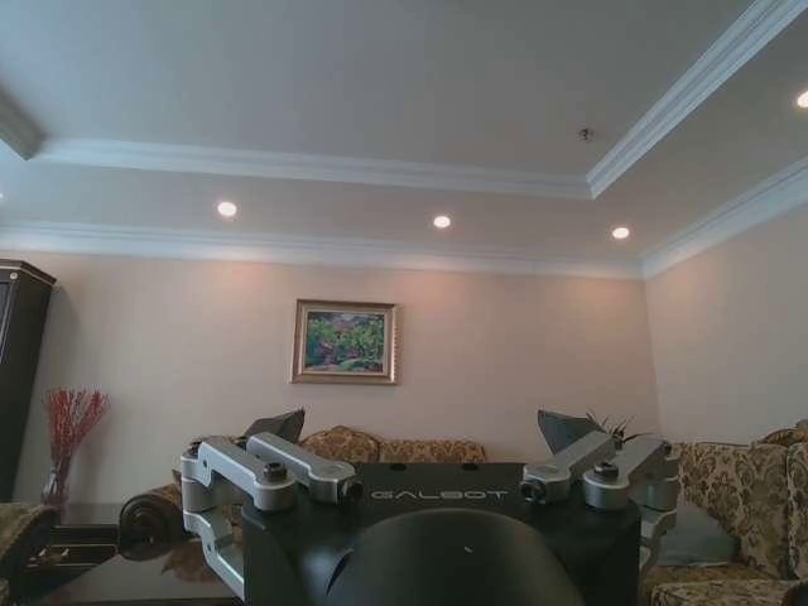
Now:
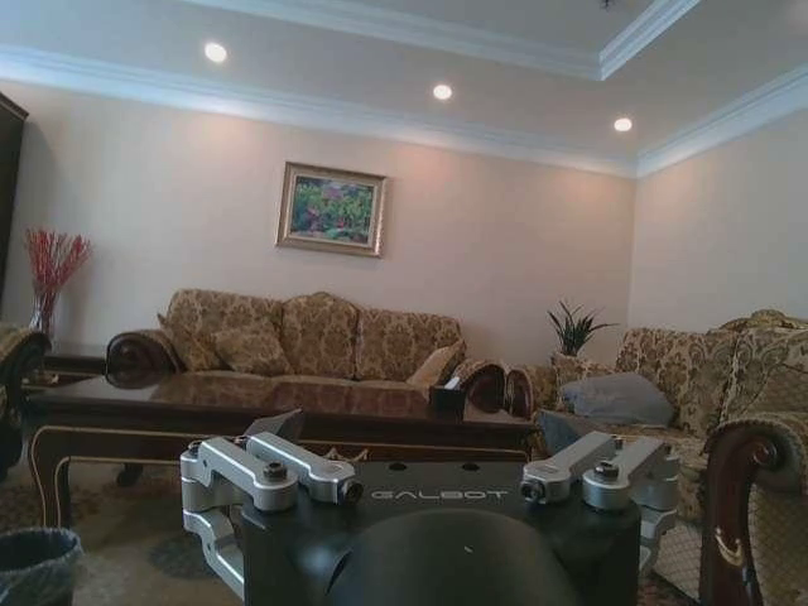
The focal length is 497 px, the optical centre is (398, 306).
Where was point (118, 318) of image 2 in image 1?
[132, 473]
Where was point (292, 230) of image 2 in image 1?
[306, 365]
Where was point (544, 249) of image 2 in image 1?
[562, 359]
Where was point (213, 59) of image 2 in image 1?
[225, 214]
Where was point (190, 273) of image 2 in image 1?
[206, 418]
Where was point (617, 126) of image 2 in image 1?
[616, 234]
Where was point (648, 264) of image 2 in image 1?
[671, 365]
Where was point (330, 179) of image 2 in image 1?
[341, 312]
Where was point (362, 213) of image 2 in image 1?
[375, 342]
